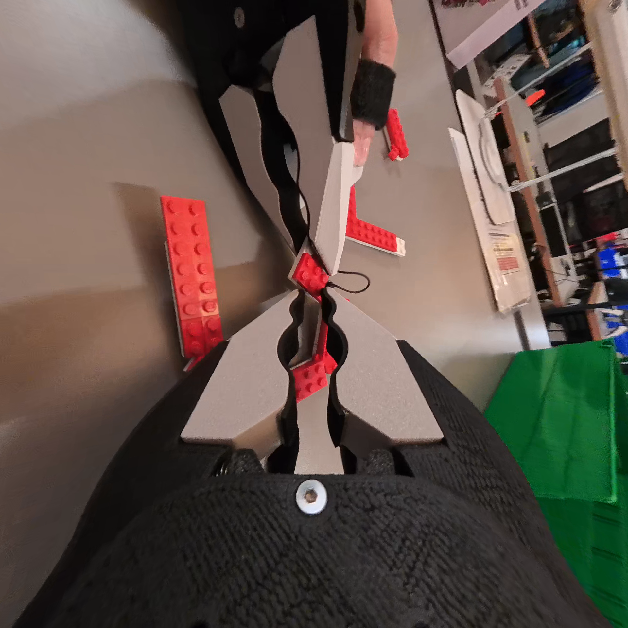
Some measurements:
Between the spot at pixel <283, 299> and the spot at pixel <509, 532>, the lens is nearest to the spot at pixel <509, 532>.
The Euclidean distance from the spot at pixel <327, 430> to the spot at pixel <90, 87> measures 20.7 centimeters.
The 3D distance between the spot at pixel <166, 163> and the spot at pixel <429, 411> comes to 15.5 centimeters.
Relative to the camera, the spot at pixel <166, 163> sits at a depth of 12.9 centimeters.
The vector from the spot at pixel <378, 518> to the spot at pixel <283, 299> has a length of 8.8 centimeters.
